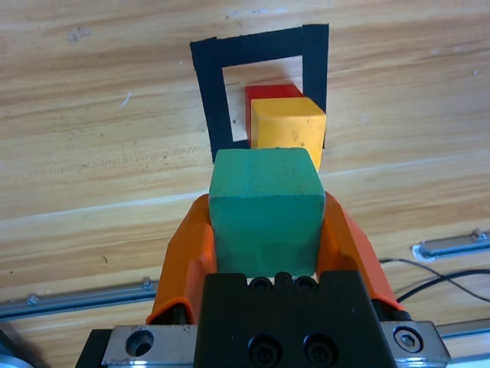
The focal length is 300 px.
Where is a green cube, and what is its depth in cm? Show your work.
Position in the image: (266, 212)
Edges: (209, 213), (323, 210)
Apparent size = sqrt((323 - 209)**2 + (213 - 210)**2) = 114 px
True size ~ 4.2 cm
Depth = focal length * true size / apparent size = 300 * 4.2 / 114 = 11.1 cm
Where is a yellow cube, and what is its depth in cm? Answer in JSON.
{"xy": [289, 129], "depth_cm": 17.7}
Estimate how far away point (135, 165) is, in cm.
27.0
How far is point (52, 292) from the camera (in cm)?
35.0
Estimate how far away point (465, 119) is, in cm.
27.2
